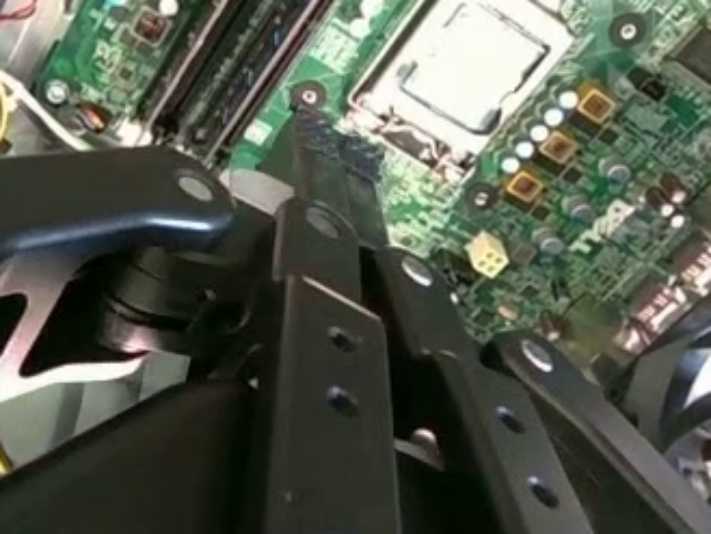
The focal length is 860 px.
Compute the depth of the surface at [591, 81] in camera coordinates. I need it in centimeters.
Around 29.4 cm.

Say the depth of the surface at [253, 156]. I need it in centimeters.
I'd estimate 29.9 cm.

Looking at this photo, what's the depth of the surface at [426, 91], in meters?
Around 0.284 m.

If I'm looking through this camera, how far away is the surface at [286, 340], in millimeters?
88 mm from the camera.

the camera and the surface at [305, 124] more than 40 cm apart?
No.

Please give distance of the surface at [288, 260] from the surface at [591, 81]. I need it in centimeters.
Close to 21.5 cm.

